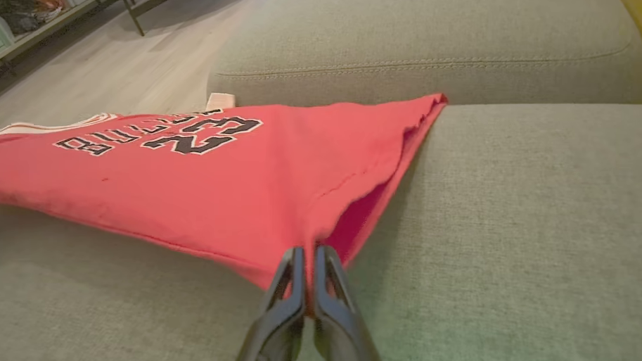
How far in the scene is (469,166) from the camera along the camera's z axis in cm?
21.9

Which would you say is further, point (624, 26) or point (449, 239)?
point (624, 26)

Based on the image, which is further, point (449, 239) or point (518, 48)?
point (518, 48)

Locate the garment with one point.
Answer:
[190, 169]

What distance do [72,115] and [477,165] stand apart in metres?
1.516

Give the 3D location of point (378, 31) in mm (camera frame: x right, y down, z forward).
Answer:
(78, -199, 481)

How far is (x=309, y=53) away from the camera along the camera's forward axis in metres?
0.498

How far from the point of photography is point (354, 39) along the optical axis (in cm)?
48.6

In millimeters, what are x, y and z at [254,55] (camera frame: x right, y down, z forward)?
(-99, -186, 528)

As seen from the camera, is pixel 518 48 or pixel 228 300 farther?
pixel 518 48

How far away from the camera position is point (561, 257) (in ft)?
0.536

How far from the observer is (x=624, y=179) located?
19.3 cm

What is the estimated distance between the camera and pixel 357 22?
1.670 feet

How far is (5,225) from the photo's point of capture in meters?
0.258

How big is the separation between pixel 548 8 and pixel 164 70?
1.351 meters

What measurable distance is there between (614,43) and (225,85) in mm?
476

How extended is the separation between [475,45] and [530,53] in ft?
0.193

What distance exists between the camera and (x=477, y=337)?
0.142 m
